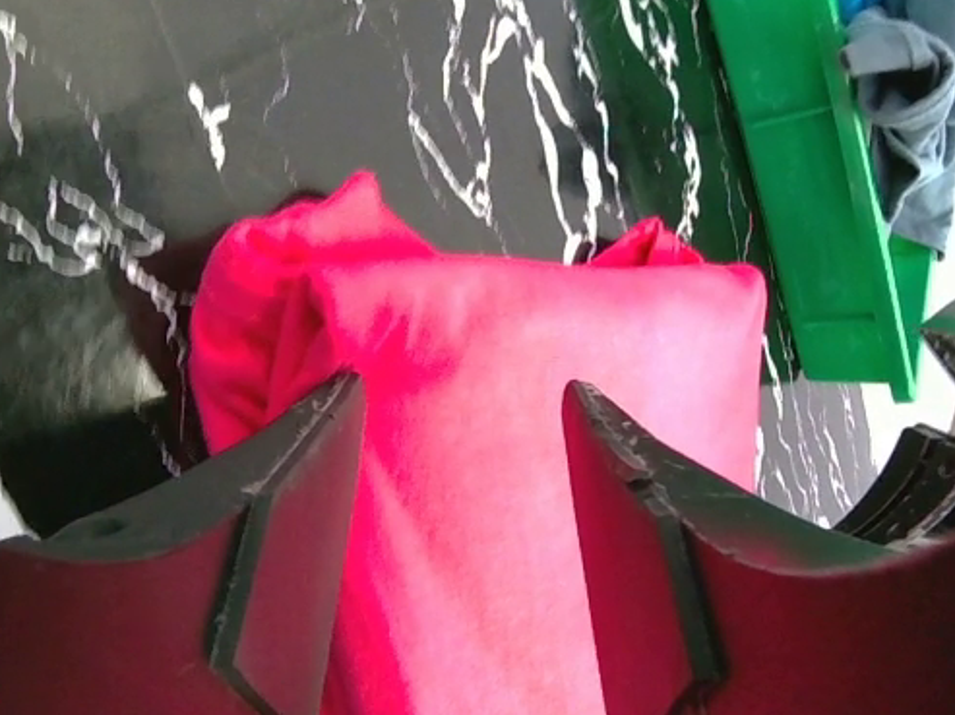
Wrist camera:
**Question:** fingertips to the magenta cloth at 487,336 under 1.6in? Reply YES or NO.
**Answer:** YES

